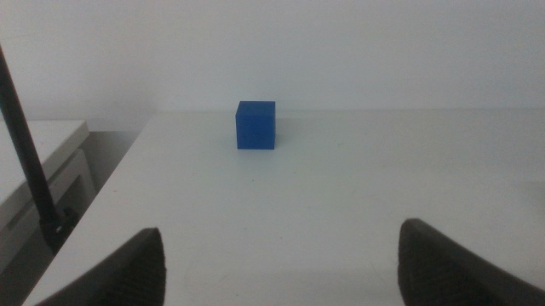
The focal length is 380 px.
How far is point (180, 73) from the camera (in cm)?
62.8
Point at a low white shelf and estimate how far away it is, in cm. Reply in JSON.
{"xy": [55, 142], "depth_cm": 55.5}
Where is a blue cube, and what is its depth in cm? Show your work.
Location: (255, 125)
Edges: (255, 101), (255, 149)
Apparent size = 149 - 101 = 48 px
Actual size ≈ 6.7 cm
Distance = focal length · actual size / apparent size = 380 · 6.7 / 48 = 53.0 cm
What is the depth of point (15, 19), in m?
0.58
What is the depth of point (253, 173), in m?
0.48
